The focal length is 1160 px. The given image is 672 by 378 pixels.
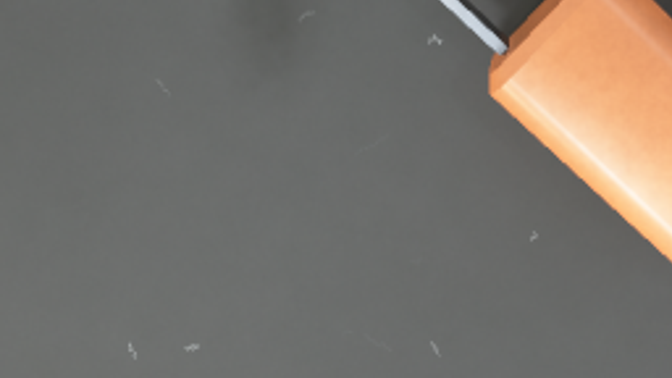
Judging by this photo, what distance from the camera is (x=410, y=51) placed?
0.163 metres

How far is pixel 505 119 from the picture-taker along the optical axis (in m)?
0.164

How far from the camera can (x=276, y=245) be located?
0.176m

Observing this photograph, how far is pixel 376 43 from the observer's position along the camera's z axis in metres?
0.164

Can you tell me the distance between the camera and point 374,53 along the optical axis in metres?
0.164

